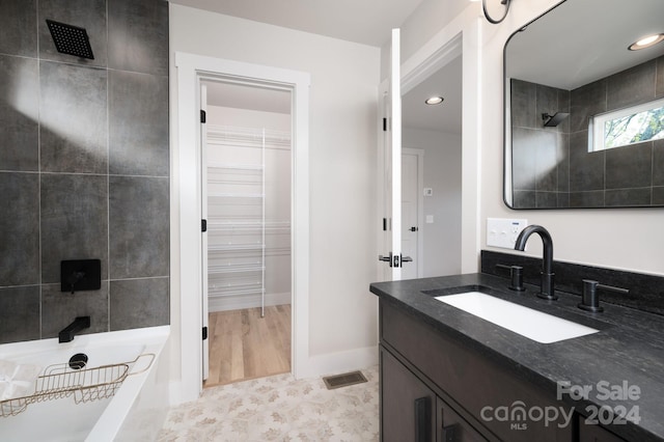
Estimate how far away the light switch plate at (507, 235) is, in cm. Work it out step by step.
Edges: (486, 225), (528, 225)
True span ≈ 18.4 cm
Apparent span = 528 - 486 = 42 px
Focal length ≈ 270 px
Distance = focal length × true span / apparent span = 270 × 18.4 / 42 = 118.3 cm
